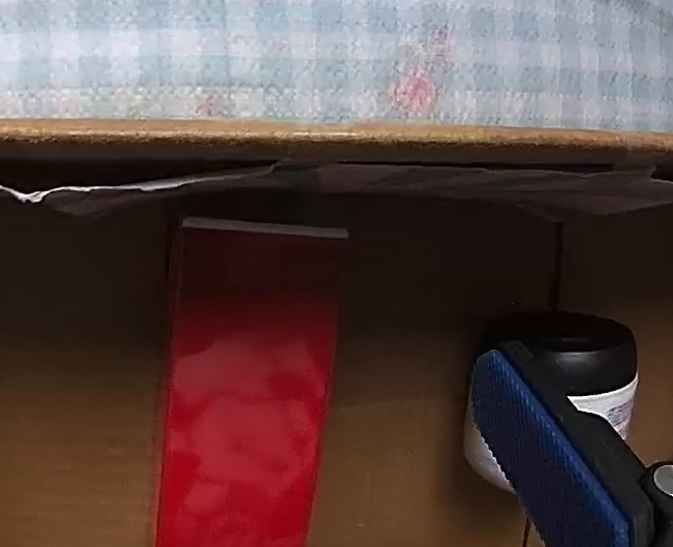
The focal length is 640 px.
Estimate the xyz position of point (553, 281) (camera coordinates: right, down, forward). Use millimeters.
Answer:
(72, 5, 203)

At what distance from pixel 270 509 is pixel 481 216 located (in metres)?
0.104

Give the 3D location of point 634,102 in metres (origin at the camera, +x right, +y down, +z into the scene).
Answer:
(0.111, -0.056, 0.207)

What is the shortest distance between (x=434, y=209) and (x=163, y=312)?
3.28 inches

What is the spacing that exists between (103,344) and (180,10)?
0.095 meters

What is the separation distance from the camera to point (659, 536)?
69mm

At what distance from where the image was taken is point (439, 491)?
0.200 m

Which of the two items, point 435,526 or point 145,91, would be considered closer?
point 145,91

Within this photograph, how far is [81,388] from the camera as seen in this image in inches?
6.41

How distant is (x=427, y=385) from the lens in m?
0.191

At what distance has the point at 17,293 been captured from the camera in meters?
0.156

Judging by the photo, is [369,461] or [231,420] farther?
[369,461]

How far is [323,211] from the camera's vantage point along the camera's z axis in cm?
17.7

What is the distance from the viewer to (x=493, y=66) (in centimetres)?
18.9

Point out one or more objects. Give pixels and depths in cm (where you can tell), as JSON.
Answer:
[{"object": "open cardboard box", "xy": [289, 141]}, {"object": "black lid", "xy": [588, 367], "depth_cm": 17.2}, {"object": "red carton", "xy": [249, 406], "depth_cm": 14.4}]

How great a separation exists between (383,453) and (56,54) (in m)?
0.151

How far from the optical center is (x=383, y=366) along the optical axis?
186 mm
